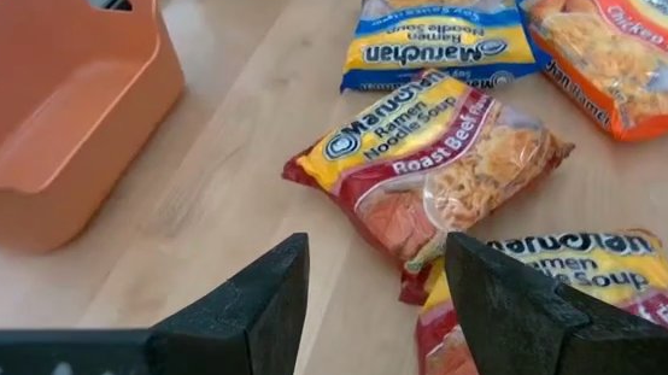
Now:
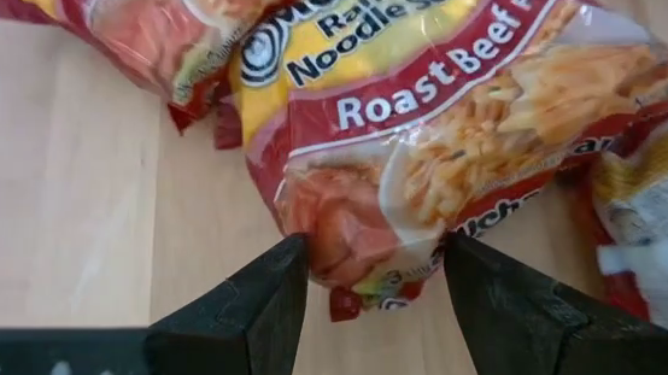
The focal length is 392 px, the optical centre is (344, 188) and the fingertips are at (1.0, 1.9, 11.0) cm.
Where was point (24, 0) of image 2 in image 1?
[308, 173]
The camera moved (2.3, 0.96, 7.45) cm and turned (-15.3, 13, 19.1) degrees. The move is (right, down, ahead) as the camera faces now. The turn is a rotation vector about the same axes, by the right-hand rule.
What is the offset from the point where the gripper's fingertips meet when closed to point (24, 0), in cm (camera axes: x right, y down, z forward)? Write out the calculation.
Same point in image 1: (308, 173)
Lens distortion: small
Without the rotation = (308, 173) rotated by (15.3, -13, -19.1) degrees = (190, 92)
Parallax in x = 190 - 24 = 166 px
Pixels from centre = 190 - 344 = -154 px
Depth = (focal length * move right - pixels from centre * move ahead) / parallax = (392 * 2.3 - (-154) * 7.45) / 166 = (901.6 - (-1147.3)) / 166 = 2048.9 / 166 = 12.3 cm
Right of the camera ≈ -10.2 cm
Down from the camera ≈ -6.0 cm
From the fingertips = (right, down, depth) - fingertips = (-10.2, -6.0, 12.3) - (1.0, 1.9, 11.0) = (-11.2, -7.9, 1.3) cm
Between the fingers? no
